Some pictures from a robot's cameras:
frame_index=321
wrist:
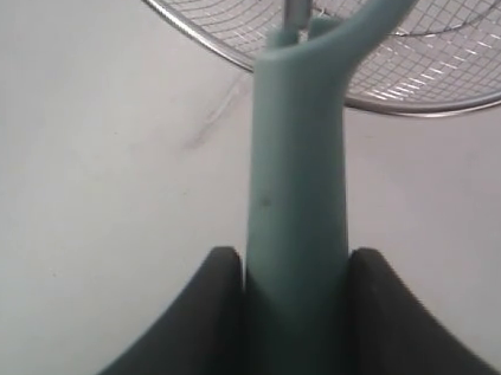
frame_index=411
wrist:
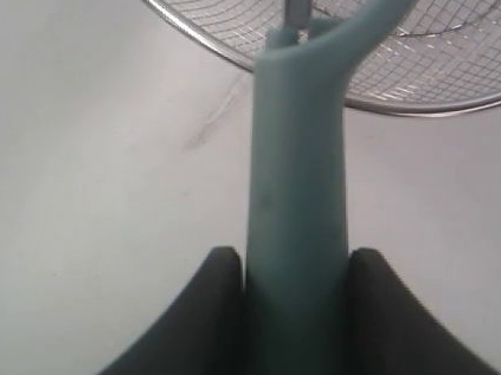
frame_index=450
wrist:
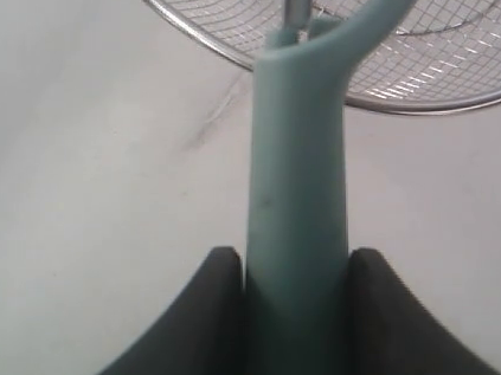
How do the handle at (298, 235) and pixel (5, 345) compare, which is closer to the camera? the handle at (298, 235)
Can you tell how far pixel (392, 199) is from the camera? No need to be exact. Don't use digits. two hundred ninety-seven millimetres
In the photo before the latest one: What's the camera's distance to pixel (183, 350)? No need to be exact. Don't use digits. eighty-three millimetres
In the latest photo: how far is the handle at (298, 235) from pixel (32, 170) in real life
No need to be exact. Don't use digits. two hundred ninety-nine millimetres
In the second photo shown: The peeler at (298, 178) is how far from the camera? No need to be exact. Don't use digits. one hundred five millimetres
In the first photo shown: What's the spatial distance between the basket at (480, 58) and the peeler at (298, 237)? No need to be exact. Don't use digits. two hundred six millimetres
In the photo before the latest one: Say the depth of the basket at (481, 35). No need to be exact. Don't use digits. two hundred seventy-four millimetres
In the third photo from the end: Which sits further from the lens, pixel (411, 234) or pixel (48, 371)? pixel (48, 371)
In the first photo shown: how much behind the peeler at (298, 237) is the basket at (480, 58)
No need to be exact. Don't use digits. one hundred sixty-six millimetres
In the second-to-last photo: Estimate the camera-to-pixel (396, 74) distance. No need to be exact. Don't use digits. two hundred seventy-four millimetres
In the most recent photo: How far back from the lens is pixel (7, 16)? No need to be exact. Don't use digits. three hundred sixty-nine millimetres
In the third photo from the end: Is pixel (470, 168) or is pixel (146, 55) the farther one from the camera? pixel (146, 55)
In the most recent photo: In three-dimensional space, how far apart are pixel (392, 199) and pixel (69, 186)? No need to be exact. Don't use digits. one hundred ninety-one millimetres
